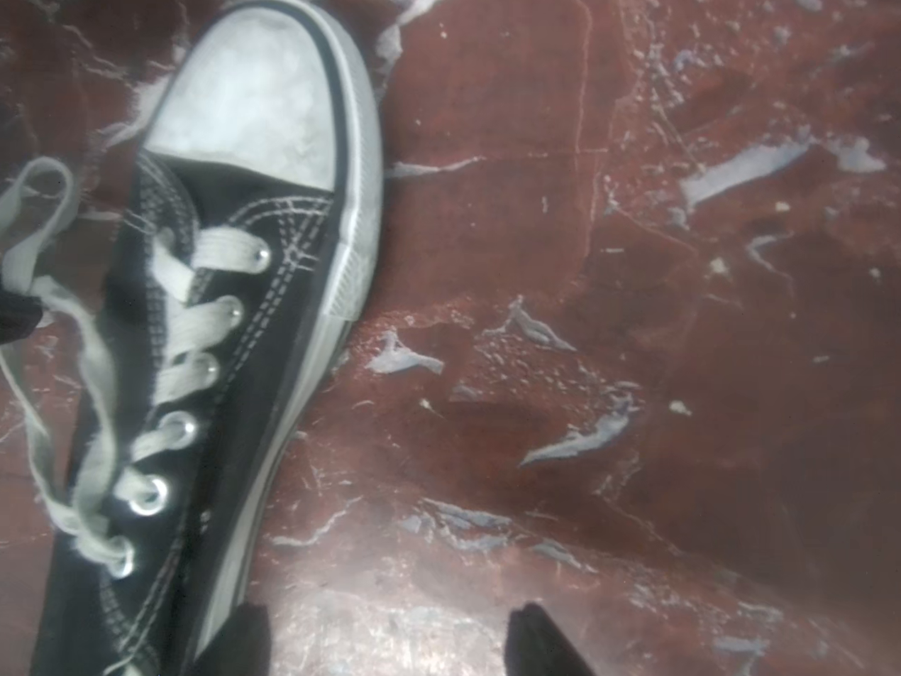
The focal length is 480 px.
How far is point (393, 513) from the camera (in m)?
0.161
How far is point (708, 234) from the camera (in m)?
0.142
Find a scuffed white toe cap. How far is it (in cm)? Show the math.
Position in the image: (247, 111)
Opposite edges: (239, 166), (273, 9)
Apparent size = √((273 - 239)² + (166 - 9)²) = 161 px
Physical size ≈ 4.4 cm
Depth = focal length × physical size / apparent size = 480 × 4.4 / 161 = 13.1 cm
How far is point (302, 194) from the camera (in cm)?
13.2
